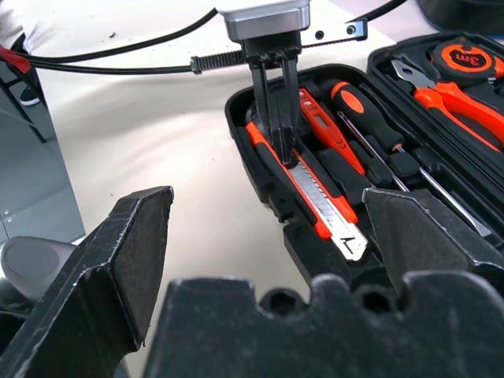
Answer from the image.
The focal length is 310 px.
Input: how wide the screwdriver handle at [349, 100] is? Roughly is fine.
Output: ~25 mm
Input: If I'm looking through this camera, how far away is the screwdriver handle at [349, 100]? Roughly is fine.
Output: ~270 mm
